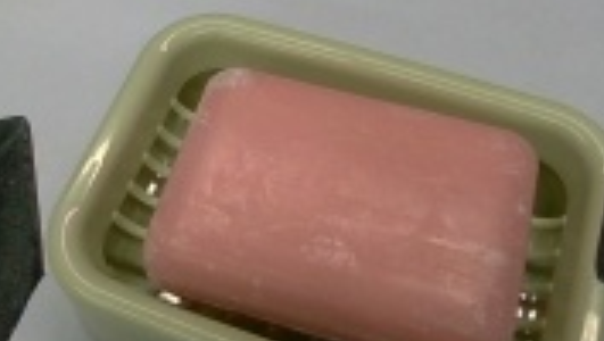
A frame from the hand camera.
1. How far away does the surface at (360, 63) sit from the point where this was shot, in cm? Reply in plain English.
The depth is 18.6 centimetres.
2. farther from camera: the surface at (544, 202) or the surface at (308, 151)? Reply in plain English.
I'd go with the surface at (544, 202).
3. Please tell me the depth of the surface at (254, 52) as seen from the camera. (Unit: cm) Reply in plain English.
It's about 19.2 centimetres away.
